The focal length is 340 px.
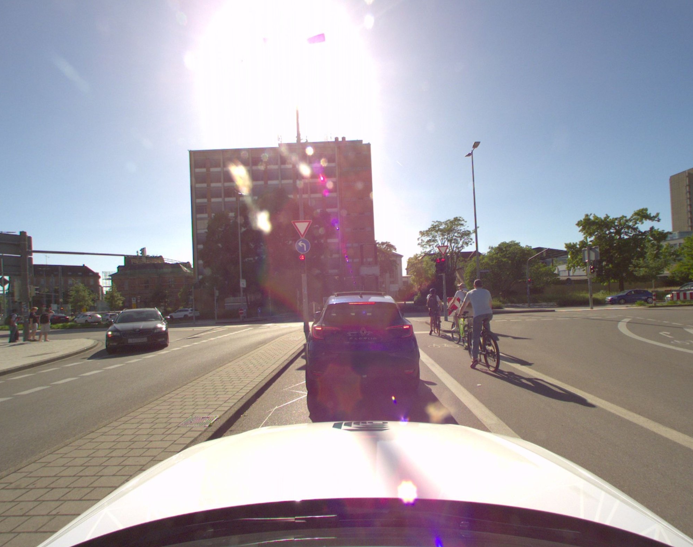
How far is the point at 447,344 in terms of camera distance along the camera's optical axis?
9.99 meters

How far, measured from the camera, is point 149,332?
1200cm

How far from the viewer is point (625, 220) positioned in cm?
4544

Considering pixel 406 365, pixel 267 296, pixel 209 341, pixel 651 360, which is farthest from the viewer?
pixel 267 296

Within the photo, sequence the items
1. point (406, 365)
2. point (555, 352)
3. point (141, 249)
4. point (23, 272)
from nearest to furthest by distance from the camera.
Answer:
1. point (406, 365)
2. point (555, 352)
3. point (23, 272)
4. point (141, 249)

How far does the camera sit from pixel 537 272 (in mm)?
40204

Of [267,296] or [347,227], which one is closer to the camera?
[267,296]

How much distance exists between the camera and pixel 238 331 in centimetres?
1779

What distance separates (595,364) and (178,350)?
37.8 ft

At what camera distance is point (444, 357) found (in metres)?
8.06

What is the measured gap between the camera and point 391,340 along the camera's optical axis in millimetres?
4973

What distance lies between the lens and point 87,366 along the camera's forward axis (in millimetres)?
8931

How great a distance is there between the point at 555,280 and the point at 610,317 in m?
37.3

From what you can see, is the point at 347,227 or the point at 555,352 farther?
the point at 347,227

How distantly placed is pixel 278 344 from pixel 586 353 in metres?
8.17

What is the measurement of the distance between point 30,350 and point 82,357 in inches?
190

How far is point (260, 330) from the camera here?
16.9 meters

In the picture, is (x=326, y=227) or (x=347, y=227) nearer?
(x=326, y=227)

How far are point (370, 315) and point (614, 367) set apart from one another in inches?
209

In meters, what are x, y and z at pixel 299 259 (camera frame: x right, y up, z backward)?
(-7.52, 2.12, -54.91)

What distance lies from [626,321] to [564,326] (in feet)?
9.18

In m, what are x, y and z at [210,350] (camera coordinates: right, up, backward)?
(-4.13, -2.34, -10.29)

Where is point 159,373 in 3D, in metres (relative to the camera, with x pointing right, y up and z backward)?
(-4.02, -2.14, -7.26)
